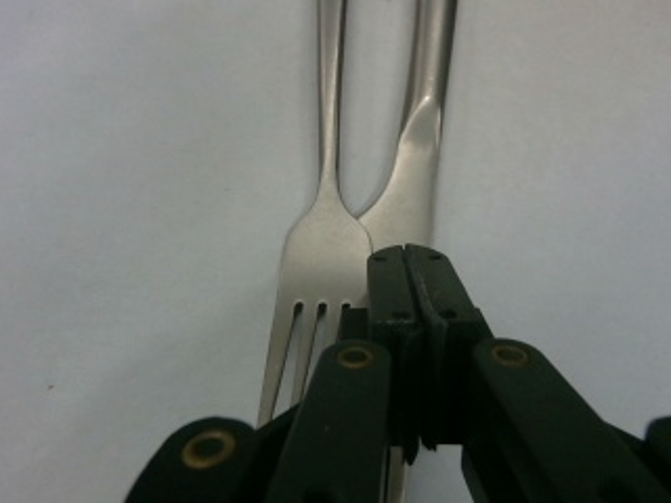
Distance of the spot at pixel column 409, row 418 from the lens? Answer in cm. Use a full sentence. Measured from the camera, the spot at pixel column 409, row 418 is 7.7 cm away.
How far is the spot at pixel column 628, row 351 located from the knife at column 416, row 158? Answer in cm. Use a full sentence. A straight line from the spot at pixel column 628, row 351 to the knife at column 416, row 158 would be 7.8 cm long.
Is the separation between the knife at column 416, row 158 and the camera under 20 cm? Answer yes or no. Yes.
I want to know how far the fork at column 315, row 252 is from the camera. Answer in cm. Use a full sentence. From the viewpoint of this photo, the fork at column 315, row 252 is 12.0 cm away.
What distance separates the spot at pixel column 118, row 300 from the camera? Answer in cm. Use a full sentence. In this image, the depth of the spot at pixel column 118, row 300 is roughly 11.6 cm.
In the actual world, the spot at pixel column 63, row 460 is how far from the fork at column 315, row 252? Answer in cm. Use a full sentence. A string stretched from the spot at pixel column 63, row 460 to the fork at column 315, row 252 would measure 7.6 cm.
